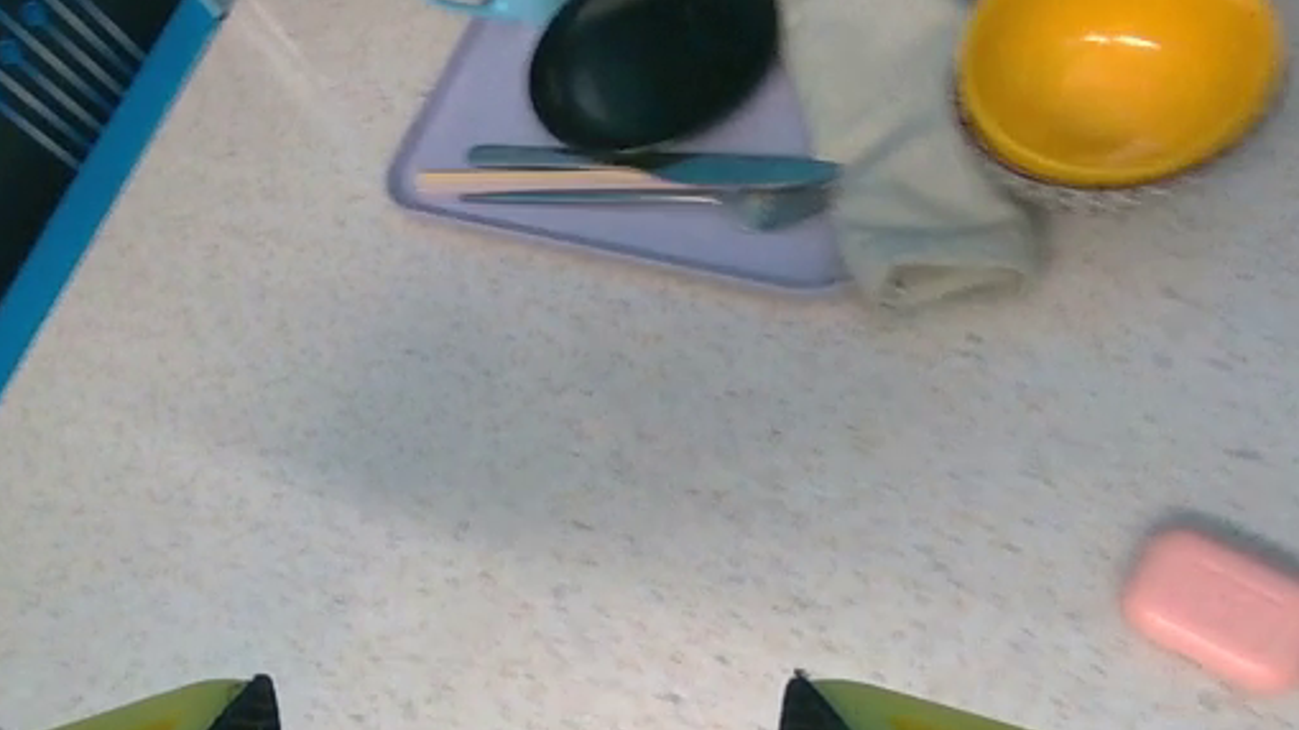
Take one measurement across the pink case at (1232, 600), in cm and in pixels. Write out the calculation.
Real span ≈ 4.1 cm
Opposite edges: (1200, 665), (1252, 560)
Span in the image = sqrt((1252 - 1200)^2 + (665 - 560)^2) = 117 px
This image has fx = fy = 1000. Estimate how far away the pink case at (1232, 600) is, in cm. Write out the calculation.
Depth = focal length * real span / span in the image = 1000 * 4.1 / 117 = 35.0 cm
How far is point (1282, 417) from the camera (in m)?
0.381
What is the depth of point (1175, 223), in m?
0.430
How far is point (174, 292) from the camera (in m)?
0.676
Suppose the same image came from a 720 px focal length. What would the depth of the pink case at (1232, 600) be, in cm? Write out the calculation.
Depth = focal length * real span / span in the image = 720 * 4.1 / 117 = 25.2 cm
